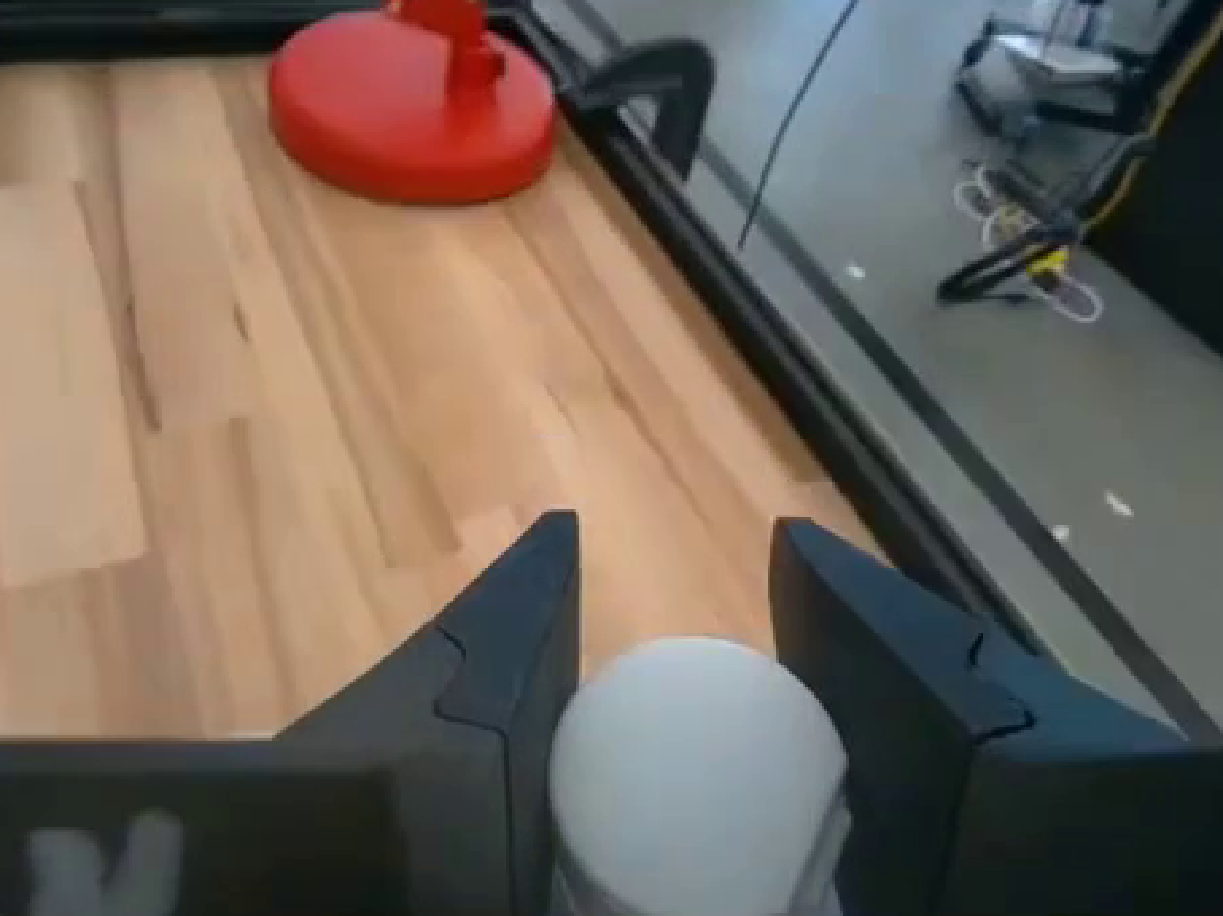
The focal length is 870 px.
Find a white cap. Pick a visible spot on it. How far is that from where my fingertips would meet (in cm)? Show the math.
Where the fingertips would meet: at (694, 604), depth: about 10.9 cm
White cap: at (696, 747), depth: about 7.6 cm
Ahead = object depth - fingertip depth = 7.6 - 10.9 = -3.3 cm
Right of the fingertips: about -0.3 cm
Down from the fingertips: about 0.7 cm
Total distance = sqrt(ahead^2 + right^2 + down^2) = sqrt((-3.3)^2 + (-0.3)^2 + 0.7^2) = 3.4 cm
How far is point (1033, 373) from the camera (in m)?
1.789
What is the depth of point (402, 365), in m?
0.353
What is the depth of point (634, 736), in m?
0.076
